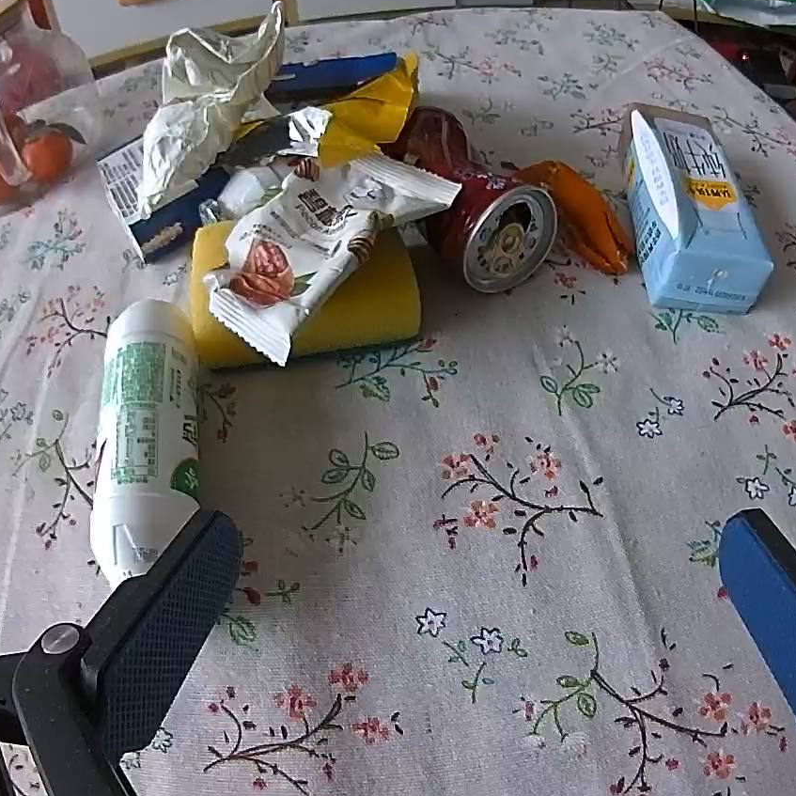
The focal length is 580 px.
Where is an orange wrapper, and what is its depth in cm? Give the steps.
Location: (585, 213)
Endpoints: (539, 162), (624, 274)
Apparent size = sqrt((624 - 539)^2 + (274 - 162)^2) = 141 px
Actual size: about 6.5 cm
Distance from the camera = focal length * actual size / apparent size = 580 * 6.5 / 141 = 26.7 cm
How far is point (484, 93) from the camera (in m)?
0.35
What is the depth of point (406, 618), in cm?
15.9
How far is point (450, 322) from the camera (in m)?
0.23
